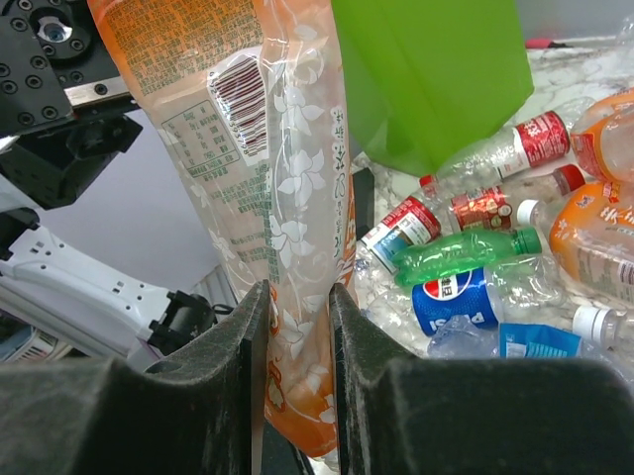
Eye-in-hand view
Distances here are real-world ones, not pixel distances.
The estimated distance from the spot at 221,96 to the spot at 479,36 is 513 millimetres.
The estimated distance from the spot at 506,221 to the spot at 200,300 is 414 millimetres.
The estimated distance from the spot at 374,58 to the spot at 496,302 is 314 millimetres.
